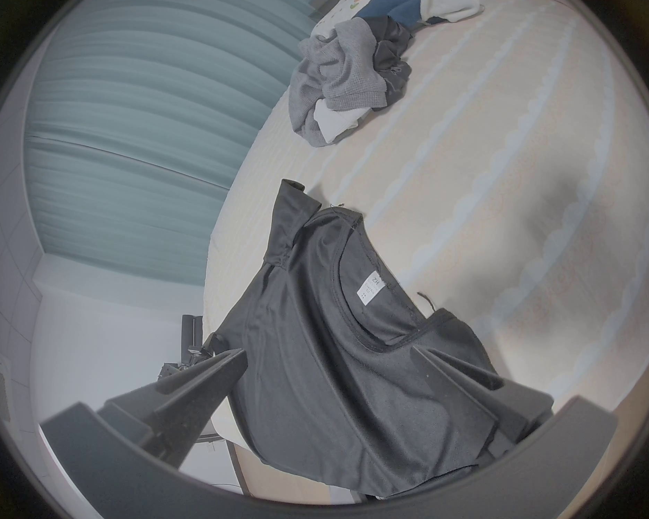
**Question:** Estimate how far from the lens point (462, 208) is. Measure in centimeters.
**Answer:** 12.8 centimeters

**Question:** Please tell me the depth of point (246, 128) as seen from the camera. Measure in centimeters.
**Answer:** 112.7 centimeters

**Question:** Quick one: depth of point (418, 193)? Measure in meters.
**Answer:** 0.162 meters

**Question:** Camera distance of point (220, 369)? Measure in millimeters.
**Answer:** 65 millimeters

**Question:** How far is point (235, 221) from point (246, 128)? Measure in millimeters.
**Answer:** 964 millimeters

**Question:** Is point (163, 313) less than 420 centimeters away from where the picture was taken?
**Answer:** Yes

